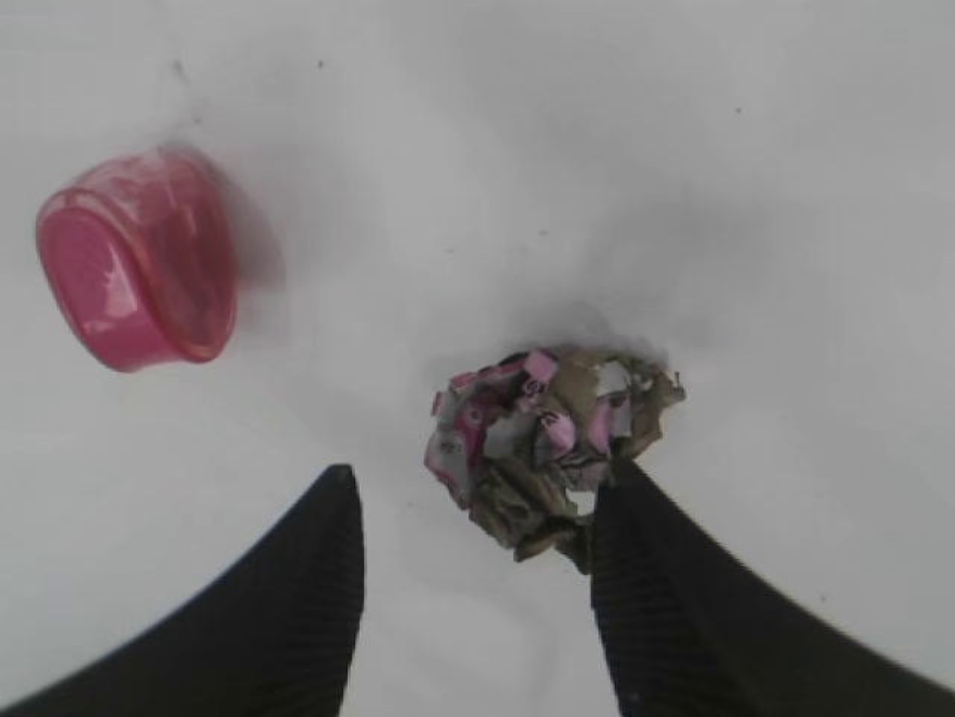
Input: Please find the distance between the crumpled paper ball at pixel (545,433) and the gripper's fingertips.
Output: 1.3 inches
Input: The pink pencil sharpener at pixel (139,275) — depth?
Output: 4.9 inches
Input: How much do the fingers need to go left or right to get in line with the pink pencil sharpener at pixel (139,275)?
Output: Left: 2.2 inches
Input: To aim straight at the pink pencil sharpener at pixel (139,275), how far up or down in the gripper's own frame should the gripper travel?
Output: Up: 1.2 inches
